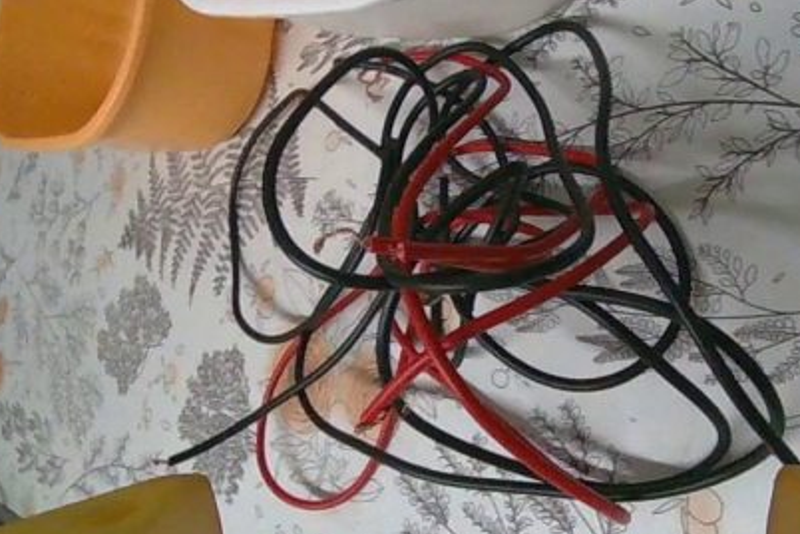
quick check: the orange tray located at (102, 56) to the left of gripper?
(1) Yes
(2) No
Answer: (1)
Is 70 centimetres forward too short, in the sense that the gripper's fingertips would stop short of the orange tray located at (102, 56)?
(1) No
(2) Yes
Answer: (1)
